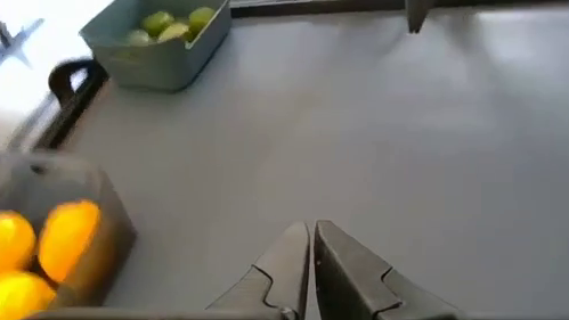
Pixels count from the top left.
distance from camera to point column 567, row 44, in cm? around 44.5 centimeters
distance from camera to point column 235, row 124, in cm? around 42.4 centimeters
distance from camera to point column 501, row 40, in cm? around 46.9 centimeters
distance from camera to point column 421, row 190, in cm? around 33.1 centimeters
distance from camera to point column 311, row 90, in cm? around 44.8 centimeters
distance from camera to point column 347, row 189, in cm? around 34.2 centimeters
